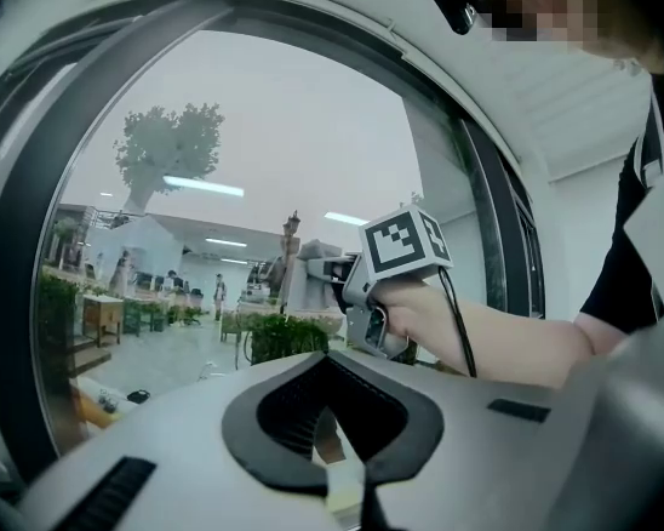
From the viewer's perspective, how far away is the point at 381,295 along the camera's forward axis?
0.606ft

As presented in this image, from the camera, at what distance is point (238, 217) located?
1.624 feet

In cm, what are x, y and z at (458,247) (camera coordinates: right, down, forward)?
(67.4, -9.2, 87.3)

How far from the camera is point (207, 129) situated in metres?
0.436

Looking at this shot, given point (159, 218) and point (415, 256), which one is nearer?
point (415, 256)

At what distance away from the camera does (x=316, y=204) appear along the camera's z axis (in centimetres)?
61.5

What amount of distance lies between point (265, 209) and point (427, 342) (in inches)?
21.25

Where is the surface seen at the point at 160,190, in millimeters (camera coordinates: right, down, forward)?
(-506, -223, 391)

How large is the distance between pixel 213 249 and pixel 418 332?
1.780ft

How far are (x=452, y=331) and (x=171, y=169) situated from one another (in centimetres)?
74.3

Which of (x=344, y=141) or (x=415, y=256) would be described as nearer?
(x=415, y=256)

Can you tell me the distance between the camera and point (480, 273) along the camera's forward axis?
0.876 metres

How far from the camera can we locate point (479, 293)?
2.809 feet

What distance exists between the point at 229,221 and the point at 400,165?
79.9 cm

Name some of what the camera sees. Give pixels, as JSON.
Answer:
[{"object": "glass", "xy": [270, 177]}]

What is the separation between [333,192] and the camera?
64.8cm

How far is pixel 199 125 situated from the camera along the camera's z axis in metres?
0.422

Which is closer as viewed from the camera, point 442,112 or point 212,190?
point 212,190
